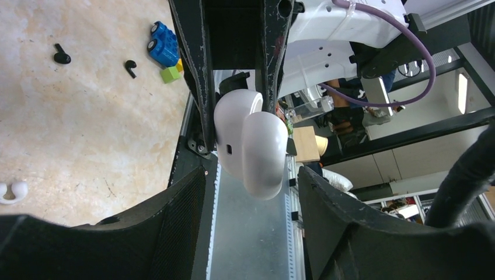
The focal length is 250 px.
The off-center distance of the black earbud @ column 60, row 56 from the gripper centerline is 25.9 centimeters left.
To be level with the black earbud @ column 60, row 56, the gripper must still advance 22.3 centimeters.
